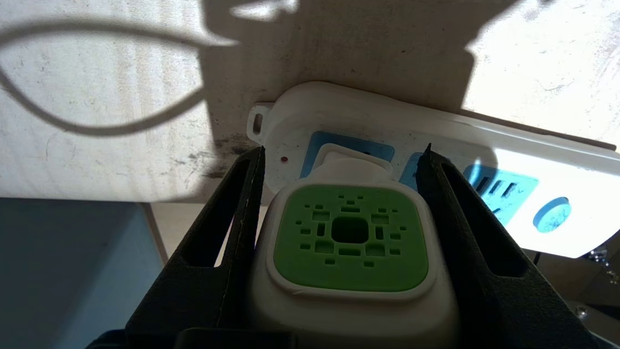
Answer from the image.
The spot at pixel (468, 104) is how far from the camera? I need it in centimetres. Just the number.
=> 16.1
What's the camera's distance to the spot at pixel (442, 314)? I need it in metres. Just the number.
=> 0.071
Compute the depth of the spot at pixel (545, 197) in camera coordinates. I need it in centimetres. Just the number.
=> 15.6
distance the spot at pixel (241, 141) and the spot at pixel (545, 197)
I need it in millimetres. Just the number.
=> 142
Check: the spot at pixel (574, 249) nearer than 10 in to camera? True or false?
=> True
